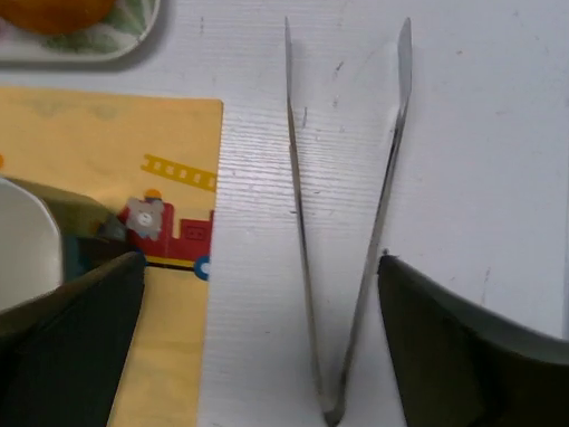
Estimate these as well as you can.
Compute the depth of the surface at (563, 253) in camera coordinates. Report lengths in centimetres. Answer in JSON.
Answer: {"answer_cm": 30.8}
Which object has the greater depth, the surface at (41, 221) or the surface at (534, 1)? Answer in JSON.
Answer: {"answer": "surface at (534, 1)"}
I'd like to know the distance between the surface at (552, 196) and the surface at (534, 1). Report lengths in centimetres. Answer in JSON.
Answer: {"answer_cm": 14.5}
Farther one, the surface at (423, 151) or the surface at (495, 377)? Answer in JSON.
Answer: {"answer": "surface at (423, 151)"}
